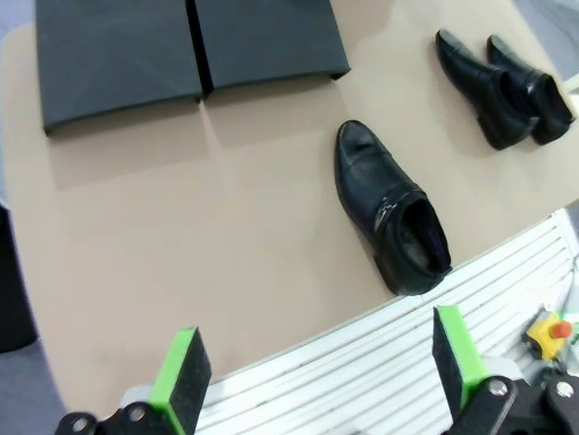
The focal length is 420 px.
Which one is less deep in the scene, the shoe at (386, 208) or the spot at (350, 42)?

The shoe at (386, 208)

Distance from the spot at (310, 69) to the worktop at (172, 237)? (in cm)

30.2 cm

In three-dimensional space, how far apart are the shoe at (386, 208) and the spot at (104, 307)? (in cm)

37.5 cm

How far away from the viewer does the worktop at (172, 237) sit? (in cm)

52.1 cm

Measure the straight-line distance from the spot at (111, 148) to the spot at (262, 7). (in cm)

29.3 cm

